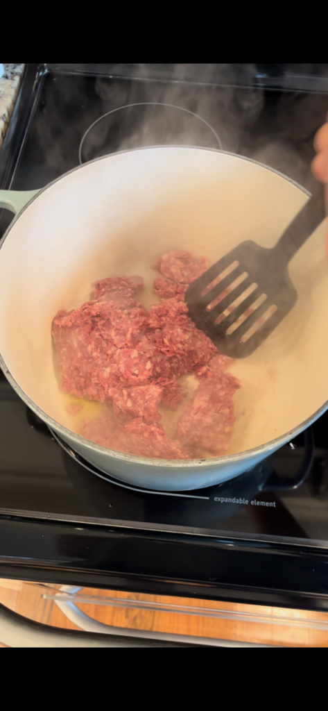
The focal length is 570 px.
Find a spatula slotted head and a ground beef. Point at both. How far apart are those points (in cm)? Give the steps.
Spatula slotted head: pixel (241, 298), depth ≈ 47.8 cm
Ground beef: pixel (145, 365), depth ≈ 44.9 cm
Offset in the image plane ≈ 9.7 cm
Depth offset = 47.8 - 44.9 = 2.9 cm
Total distance = √(offset in the image plane² + depth offset²) = √(9.7² + 2.9²) = 10.1 cm
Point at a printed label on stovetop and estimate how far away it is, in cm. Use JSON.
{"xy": [244, 501], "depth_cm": 40.4}
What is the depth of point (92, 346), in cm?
45.4
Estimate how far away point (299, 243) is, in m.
0.447
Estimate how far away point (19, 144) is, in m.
0.531
